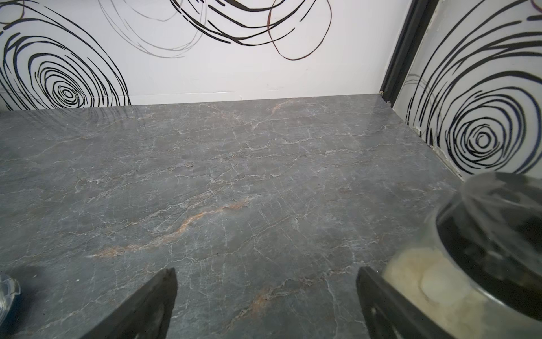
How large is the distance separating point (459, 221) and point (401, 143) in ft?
0.789

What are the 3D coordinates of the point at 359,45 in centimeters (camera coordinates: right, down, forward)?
(19.4, -23.7, 39.1)

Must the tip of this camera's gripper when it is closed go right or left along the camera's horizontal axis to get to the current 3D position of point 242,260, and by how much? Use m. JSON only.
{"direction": "left", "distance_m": 0.024}

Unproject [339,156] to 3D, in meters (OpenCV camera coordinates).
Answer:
(0.111, -0.018, 0.286)

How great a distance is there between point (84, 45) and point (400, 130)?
643 mm

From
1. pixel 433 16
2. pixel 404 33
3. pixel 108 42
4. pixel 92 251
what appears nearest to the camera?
pixel 92 251

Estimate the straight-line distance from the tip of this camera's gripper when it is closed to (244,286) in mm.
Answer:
94

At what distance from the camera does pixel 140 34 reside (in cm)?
38.7

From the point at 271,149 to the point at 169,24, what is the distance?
32.1cm

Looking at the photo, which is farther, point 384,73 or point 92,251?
point 384,73

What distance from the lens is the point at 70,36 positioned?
39.0cm

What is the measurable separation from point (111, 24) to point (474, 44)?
2.053 feet

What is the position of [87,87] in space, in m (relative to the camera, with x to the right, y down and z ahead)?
(-0.424, -0.181, 0.450)

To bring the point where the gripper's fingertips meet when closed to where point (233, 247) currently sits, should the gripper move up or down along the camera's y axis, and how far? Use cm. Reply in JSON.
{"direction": "down", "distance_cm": 2.6}

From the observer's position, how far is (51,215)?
0.772ft

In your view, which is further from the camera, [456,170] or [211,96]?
[211,96]

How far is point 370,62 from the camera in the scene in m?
0.408

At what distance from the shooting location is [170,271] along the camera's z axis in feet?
0.299

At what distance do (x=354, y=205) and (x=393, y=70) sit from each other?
0.338 metres

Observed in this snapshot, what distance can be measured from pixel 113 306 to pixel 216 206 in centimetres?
12.1

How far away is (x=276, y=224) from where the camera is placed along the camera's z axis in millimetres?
213

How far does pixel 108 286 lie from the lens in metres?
0.177

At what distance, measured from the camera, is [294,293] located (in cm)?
16.7

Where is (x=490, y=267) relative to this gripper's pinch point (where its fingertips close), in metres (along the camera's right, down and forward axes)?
(0.100, -0.009, -0.011)

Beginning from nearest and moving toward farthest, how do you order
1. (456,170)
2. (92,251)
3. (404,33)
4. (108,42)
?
(92,251) < (456,170) < (404,33) < (108,42)

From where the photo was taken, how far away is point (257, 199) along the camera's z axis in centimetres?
23.8

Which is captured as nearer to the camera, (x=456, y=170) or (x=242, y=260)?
(x=242, y=260)
